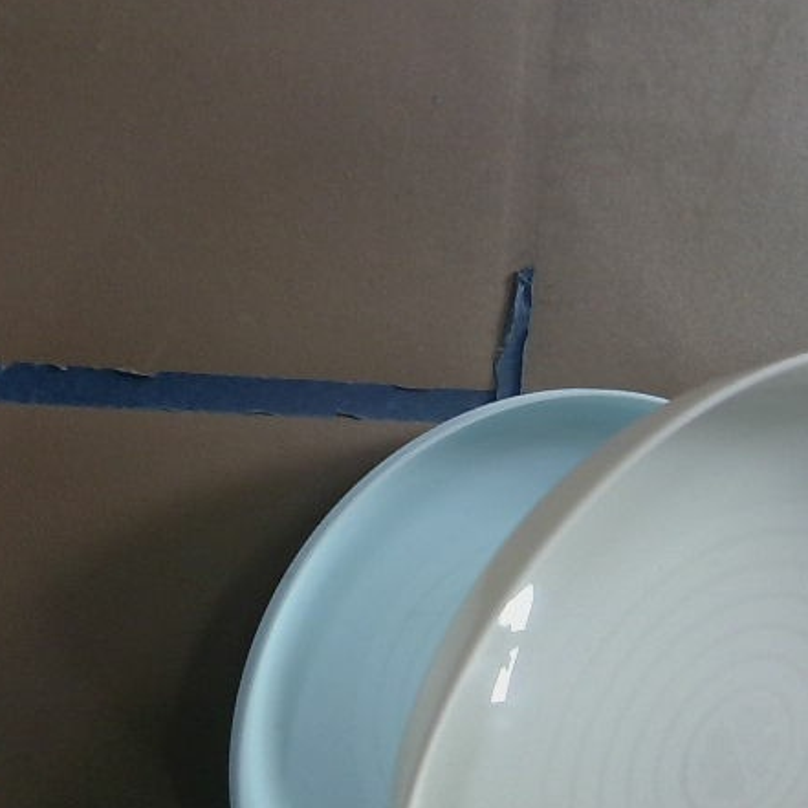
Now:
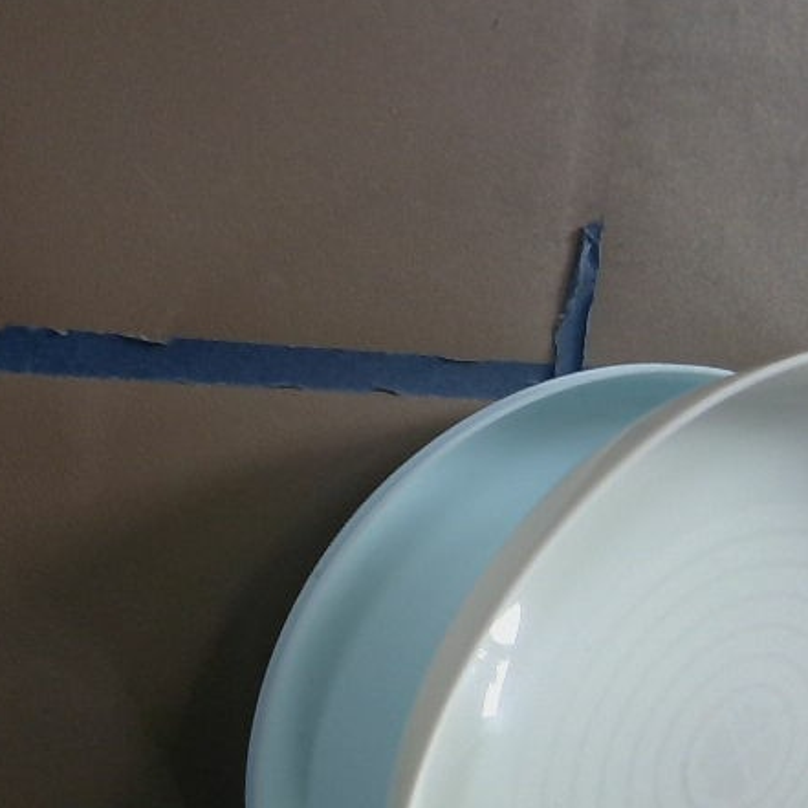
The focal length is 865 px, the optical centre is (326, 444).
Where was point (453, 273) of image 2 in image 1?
[404, 313]
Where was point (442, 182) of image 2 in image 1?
[392, 234]
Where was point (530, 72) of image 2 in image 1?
[466, 139]
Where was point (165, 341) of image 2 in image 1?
[153, 374]
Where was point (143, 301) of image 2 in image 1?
[133, 340]
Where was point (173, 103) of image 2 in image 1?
[158, 171]
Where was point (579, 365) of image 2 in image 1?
[518, 391]
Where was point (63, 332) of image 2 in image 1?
[63, 367]
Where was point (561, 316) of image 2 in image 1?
[500, 349]
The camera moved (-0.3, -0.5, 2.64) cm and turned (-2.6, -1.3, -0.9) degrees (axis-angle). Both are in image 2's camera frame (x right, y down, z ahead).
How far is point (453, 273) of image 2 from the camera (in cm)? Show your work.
Match in image 1: (404, 313)
Lens distortion: small
Corrected for the turn = (404, 313) rotated by (2.6, 1.3, 0.9) degrees = (427, 274)
Parallax in x = 427 - 453 = -26 px
Pixels from centre = 427 - 326 = 101 px
Depth = (focal length × move right - pixels from centre × move ahead) / parallax = (865 × (-0.3) - 101 × 2.64) / (-26) = (-259.5 - 266.64) / (-26) = -526.14 / (-26) = 20.2 cm
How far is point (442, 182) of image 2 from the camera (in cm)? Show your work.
Match in image 1: (392, 234)
Lens distortion: small
Corrected for the turn = (392, 234) rotated by (2.6, 1.3, 0.9) degrees = (416, 193)
Parallax in x = 416 - 442 = -26 px
Pixels from centre = 416 - 326 = 90 px
Depth = (focal length × move right - pixels from centre × move ahead) / parallax = (865 × (-0.3) - 90 × 2.64) / (-26) = (-259.5 - 237.6) / (-26) = -497.1 / (-26) = 19.1 cm
